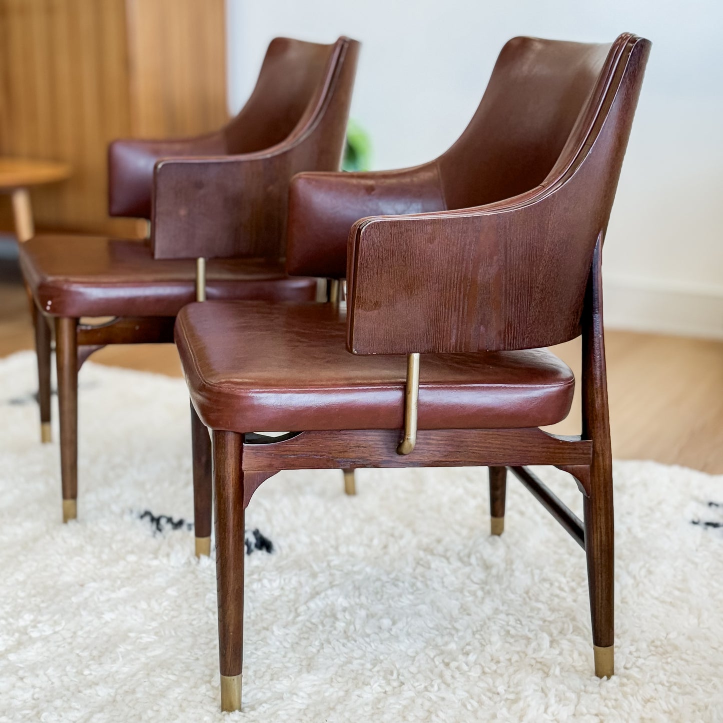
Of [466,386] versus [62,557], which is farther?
[62,557]

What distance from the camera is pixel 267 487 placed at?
5.51 ft

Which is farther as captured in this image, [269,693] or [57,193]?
[57,193]

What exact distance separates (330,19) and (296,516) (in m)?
2.34

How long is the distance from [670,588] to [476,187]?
2.21 feet

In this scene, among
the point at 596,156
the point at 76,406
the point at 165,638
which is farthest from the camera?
the point at 76,406

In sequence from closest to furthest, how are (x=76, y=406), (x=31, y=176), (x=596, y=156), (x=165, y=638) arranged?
(x=596, y=156), (x=165, y=638), (x=76, y=406), (x=31, y=176)

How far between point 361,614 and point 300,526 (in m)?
0.30

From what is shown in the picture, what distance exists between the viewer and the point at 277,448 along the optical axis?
0.98 metres

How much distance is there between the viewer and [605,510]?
1.08 metres

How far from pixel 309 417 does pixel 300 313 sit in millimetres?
306

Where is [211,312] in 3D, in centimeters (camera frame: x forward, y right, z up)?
(122, -21, 7)

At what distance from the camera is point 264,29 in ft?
11.3

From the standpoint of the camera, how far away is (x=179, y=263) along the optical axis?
1569 mm

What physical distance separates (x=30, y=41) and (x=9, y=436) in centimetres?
203

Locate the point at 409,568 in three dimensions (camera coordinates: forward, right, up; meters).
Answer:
(1.38, 0.08, -0.33)

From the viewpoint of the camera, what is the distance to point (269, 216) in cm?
150

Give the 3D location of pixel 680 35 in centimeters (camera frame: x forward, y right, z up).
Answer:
(274, 100, 102)

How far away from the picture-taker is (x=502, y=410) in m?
1.00

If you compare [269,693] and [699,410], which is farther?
[699,410]

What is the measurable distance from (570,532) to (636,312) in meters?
2.07

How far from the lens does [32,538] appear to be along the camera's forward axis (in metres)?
1.46

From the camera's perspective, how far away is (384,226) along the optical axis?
35.5 inches
